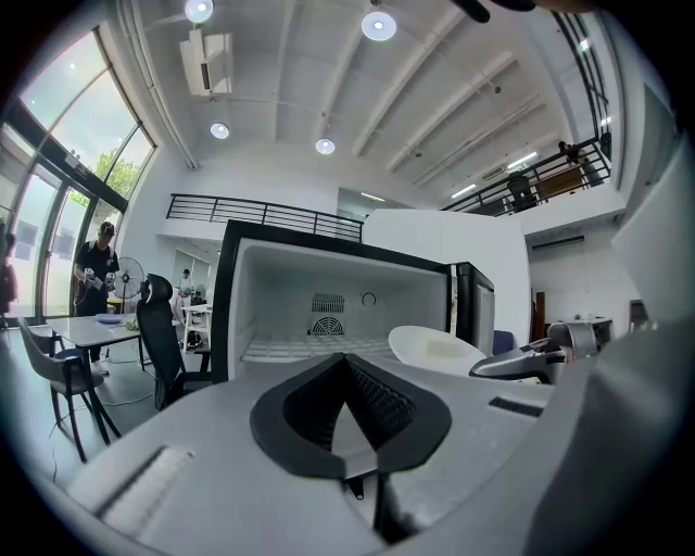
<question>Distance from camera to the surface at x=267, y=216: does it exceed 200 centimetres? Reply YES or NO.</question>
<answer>YES</answer>
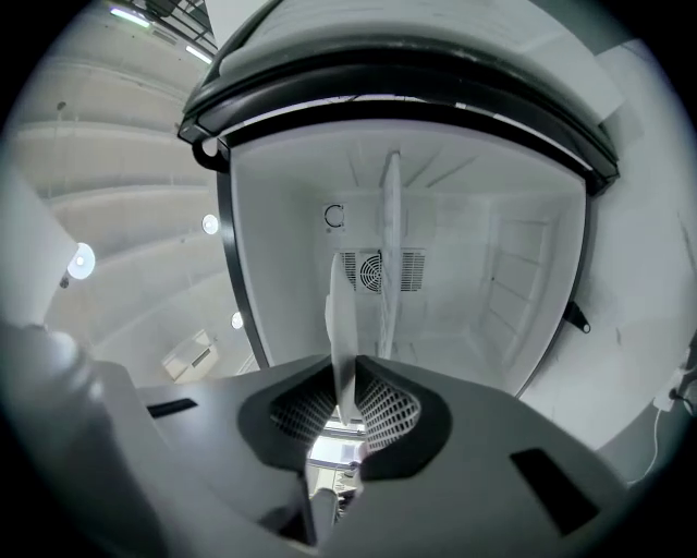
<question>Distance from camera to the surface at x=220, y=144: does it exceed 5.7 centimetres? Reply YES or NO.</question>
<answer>YES</answer>
